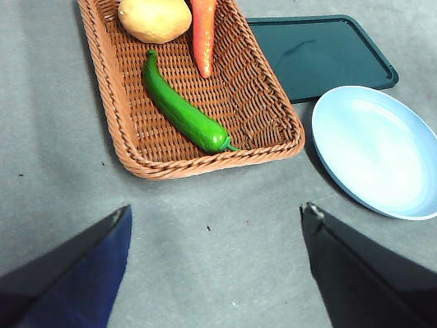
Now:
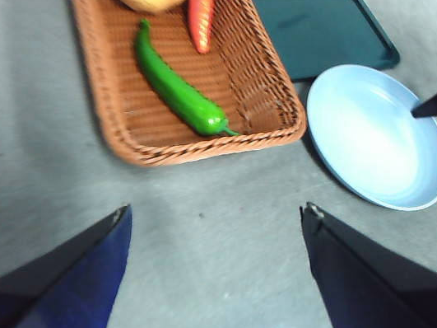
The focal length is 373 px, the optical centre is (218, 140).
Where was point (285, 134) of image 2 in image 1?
[285, 149]
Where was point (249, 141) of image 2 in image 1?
[250, 155]
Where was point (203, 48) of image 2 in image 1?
[207, 73]
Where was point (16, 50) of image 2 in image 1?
[37, 81]
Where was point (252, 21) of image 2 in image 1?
[251, 47]
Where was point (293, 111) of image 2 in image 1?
[292, 128]
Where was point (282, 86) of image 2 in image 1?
[281, 105]
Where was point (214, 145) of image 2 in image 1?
[217, 159]
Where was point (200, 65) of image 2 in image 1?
[204, 89]
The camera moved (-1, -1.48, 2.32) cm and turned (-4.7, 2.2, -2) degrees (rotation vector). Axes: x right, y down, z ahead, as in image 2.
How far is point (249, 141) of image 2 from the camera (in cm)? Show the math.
In image 1: (250, 155)
Lens distortion: small
Corrected for the turn = (250, 155) rotated by (4.7, -2.2, 2) degrees = (236, 125)
Disparity in y = 125 - 141 = -16 px
Pixels from centre = 125 - 140 = -15 px
Depth = (focal length × move down - pixels from centre × move ahead) / disparity = (373 × (-1.48) - (-15) × 2.32) / (-16) = (-552.04 - (-34.8)) / (-16) = -517.24 / (-16) = 32.3 cm
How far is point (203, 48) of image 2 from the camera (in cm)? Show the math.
In image 1: (207, 73)
Lens distortion: small
Corrected for the turn = (207, 73) rotated by (4.7, -2.2, 2) degrees = (195, 40)
Disparity in x = 195 - 203 = -8 px, too small to triangulate
Estimated depth ≈ 42.5 cm
